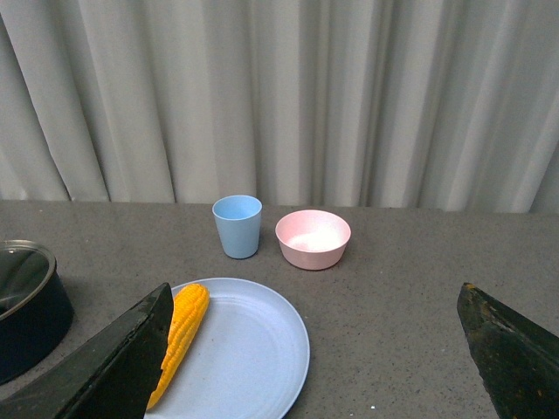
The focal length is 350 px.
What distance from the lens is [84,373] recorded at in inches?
2.57

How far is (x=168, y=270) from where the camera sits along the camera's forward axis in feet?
1.795

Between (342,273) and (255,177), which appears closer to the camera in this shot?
(342,273)

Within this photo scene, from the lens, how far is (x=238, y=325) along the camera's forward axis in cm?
44.3

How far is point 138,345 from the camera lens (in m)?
0.079

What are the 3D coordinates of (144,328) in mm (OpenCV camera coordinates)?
(-32, 27, 81)

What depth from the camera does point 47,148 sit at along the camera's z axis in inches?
27.52

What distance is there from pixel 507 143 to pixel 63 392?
777mm

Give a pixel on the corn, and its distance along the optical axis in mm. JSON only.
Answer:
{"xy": [180, 336], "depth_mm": 385}

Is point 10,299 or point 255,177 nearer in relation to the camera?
point 10,299

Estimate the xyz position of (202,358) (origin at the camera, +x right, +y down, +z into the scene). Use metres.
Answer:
(-0.090, 0.168, 0.401)

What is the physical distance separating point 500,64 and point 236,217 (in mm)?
507

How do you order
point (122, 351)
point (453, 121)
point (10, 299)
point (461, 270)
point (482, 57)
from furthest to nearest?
point (453, 121) → point (482, 57) → point (461, 270) → point (10, 299) → point (122, 351)

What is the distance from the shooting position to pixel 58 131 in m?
0.649

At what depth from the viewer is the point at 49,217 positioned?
2.276 ft

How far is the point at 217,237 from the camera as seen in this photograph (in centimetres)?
62.6

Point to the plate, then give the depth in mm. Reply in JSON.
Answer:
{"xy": [254, 349], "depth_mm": 411}

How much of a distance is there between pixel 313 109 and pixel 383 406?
0.493 metres

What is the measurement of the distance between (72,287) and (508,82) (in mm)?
790
